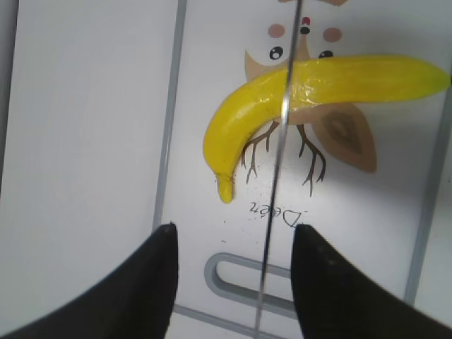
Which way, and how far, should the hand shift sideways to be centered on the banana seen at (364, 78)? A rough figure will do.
9 centimetres to the right
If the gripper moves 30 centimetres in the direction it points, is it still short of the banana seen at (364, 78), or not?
No
